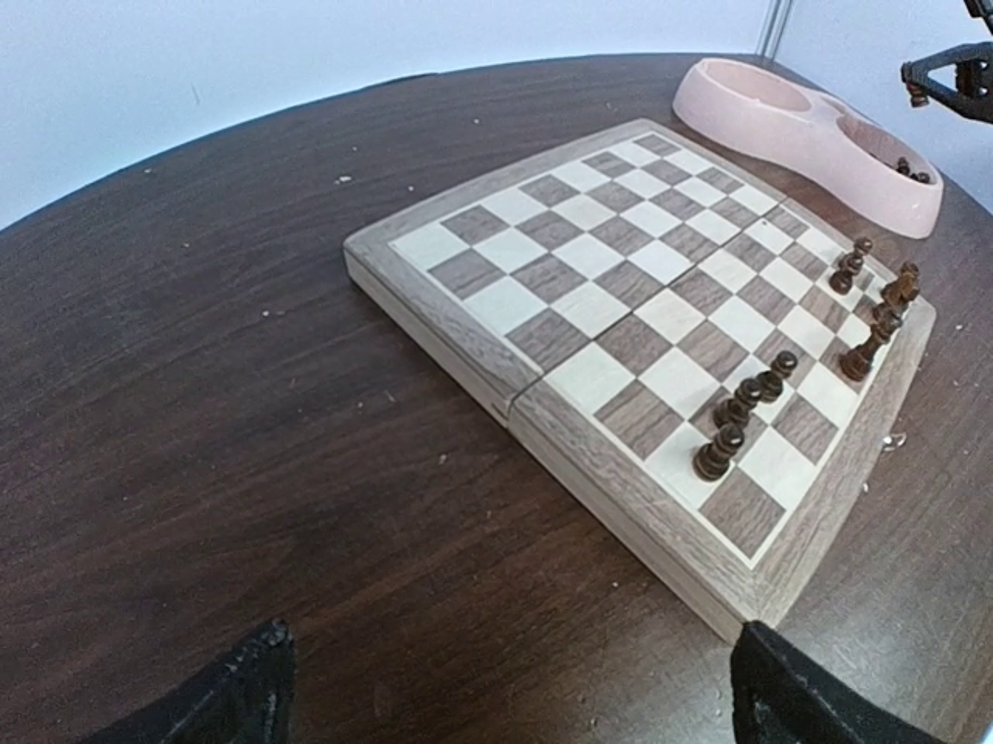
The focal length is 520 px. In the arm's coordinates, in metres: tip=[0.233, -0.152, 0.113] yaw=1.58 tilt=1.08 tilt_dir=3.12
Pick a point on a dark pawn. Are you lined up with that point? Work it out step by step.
Dark pawn: at (711, 461)
Spot straight below the gripper: (499, 693)
Gap right in the picture ~ 0.082 m
Gap up in the picture ~ 0.083 m
Picture right, in the arm's axes = (cos(yaw), sin(yaw)) = (cos(1.58), sin(1.58)) = (-0.009, 1.000)
Picture up, in the arm's axes = (-sin(yaw), cos(yaw)) = (-1.000, -0.009)
Move = gap right * picture right + gap up * picture up = 0.082 * (-0.009, 1.000) + 0.083 * (-1.000, -0.009) = (-0.084, 0.081) m
Target = tip + move = (0.233, -0.152) + (-0.084, 0.081) = (0.149, -0.071) m
Distance to move = sqrt((-0.084)**2 + 0.081**2) = 0.117 m
Lined up (within 0.02 m)? 0.117 >= 0.02, so no
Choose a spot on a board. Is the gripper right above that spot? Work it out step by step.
Board: at (598, 285)
Spot straight below the gripper: (499, 693)
Gap right in the picture ~ 0.046 m
Gap up in the picture ~ 0.191 m
Picture right, in the arm's axes = (cos(yaw), sin(yaw)) = (cos(1.58), sin(1.58)) = (-0.009, 1.000)
Picture up, in the arm's axes = (-sin(yaw), cos(yaw)) = (-1.000, -0.009)
Move = gap right * picture right + gap up * picture up = 0.046 * (-0.009, 1.000) + 0.191 * (-1.000, -0.009) = (-0.191, 0.044) m
Target = tip + move = (0.233, -0.152) + (-0.191, 0.044) = (0.042, -0.108) m
Distance to move = sqrt((-0.191)**2 + 0.044**2) = 0.196 m
Lined up (within 0.02 m)? 0.196 >= 0.02, so no
